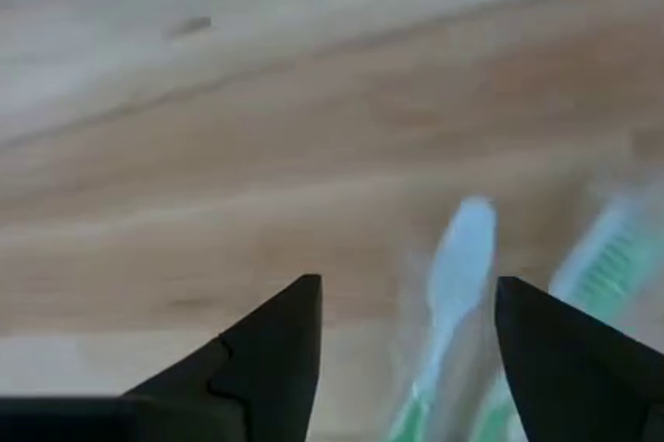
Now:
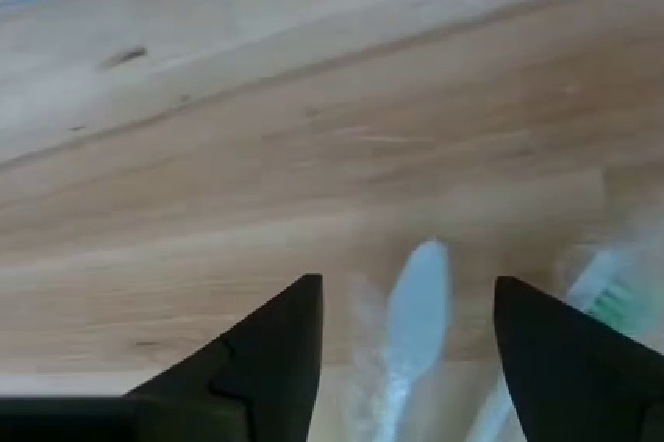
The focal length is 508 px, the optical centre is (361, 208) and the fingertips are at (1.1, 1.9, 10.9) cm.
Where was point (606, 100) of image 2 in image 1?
[627, 73]
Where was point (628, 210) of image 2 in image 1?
[641, 170]
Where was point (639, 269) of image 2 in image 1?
[647, 223]
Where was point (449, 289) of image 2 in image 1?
[493, 241]
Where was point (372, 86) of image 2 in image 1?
[416, 58]
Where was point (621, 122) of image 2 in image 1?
[640, 93]
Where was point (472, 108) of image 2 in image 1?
[505, 79]
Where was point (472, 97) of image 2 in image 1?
[506, 70]
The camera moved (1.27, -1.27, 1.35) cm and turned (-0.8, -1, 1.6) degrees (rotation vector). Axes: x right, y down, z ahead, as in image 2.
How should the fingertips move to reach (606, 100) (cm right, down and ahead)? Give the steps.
Same point in image 1: (627, 73)
Lens distortion: small
With the camera's turn undone = (627, 73) rotated by (0.8, 1, -1.6) degrees = (635, 56)
Disparity in y = 56 - 100 = -44 px
Pixels from centre = 56 - 208 = -152 px
Depth = (focal length * move down - pixels from centre * move ahead) / disparity = (508 * (-1.27) - (-152) * 1.35) / (-44) = (-645.16 - (-205.2)) / (-44) = -439.96 / (-44) = 10.0 cm
Right of the camera = (x - centre x) * depth / focal length = (606 - 361) * 10.0 / 508 = 4.8 cm
Down from the camera = (y - centre y) * depth / focal length = (100 - 208) * 10.0 / 508 = -2.1 cm
From the fingertips = (right, down, depth) - fingertips = (4.8, -2.1, 10.0) - (1.1, 1.9, 10.9) = (3.7, -4.0, -0.9) cm
Would closing now pinch that exact spot? no
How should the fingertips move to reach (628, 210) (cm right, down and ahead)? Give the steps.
Same point in image 1: (641, 170)
Lens distortion: small
With the camera's turn undone = (641, 170) rotated by (0.8, 1, -1.6) degrees = (652, 154)
Disparity in y = 154 - 210 = -56 px
Pixels from centre = 154 - 208 = -54 px
Depth = (focal length * move down - pixels from centre * move ahead) / disparity = (508 * (-1.27) - (-54) * 1.35) / (-56) = (-645.16 - (-72.9)) / (-56) = -572.26 / (-56) = 10.2 cm
Right of the camera = (x - centre x) * depth / focal length = (628 - 361) * 10.2 / 508 = 5.4 cm
Down from the camera = (y - centre y) * depth / focal length = (210 - 208) * 10.2 / 508 = 0.0 cm
From the fingertips = (right, down, depth) - fingertips = (5.4, 0.0, 10.2) - (1.1, 1.9, 10.9) = (4.3, -1.9, -0.7) cm
Would closing now pinch that exact spot? no
